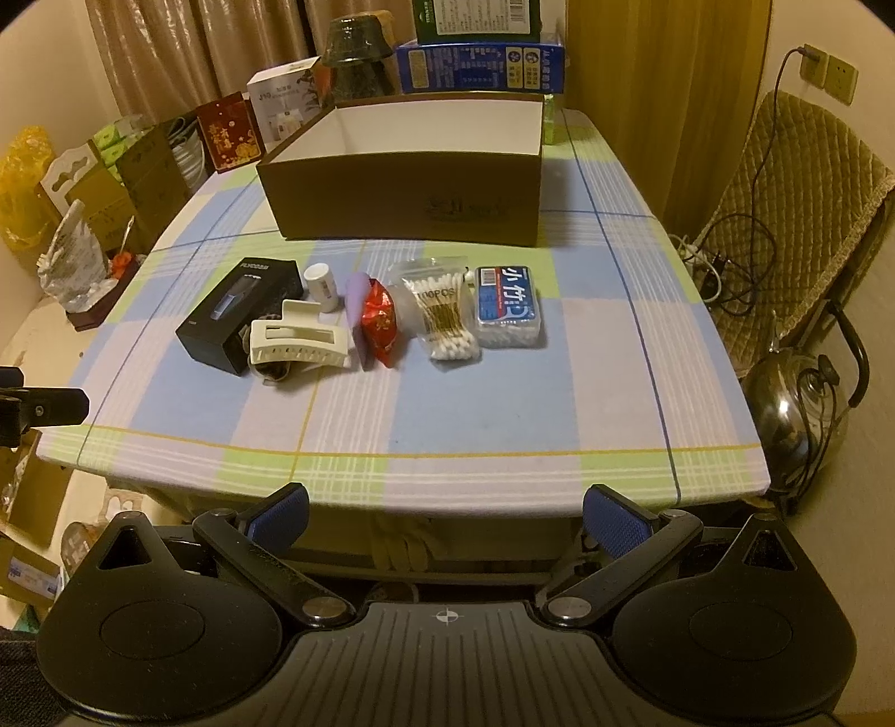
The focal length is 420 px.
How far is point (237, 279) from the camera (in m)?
0.406
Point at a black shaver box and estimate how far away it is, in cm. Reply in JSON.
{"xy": [238, 312], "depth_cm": 37.0}
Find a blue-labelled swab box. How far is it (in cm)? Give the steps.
Pixel: (509, 308)
Edge pixels: (475, 307), (538, 306)
Size in the image = √((538 - 475)² + (307 - 306)²) = 63 px
True size ≈ 5.6 cm
Depth = focal length × true size / size in the image = 420 × 5.6 / 63 = 37.3 cm
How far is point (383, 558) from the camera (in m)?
0.636
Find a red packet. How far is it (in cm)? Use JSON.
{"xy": [380, 321], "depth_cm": 34.5}
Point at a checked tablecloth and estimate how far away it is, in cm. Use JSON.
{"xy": [447, 414], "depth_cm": 33.6}
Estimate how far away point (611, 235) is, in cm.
47.0
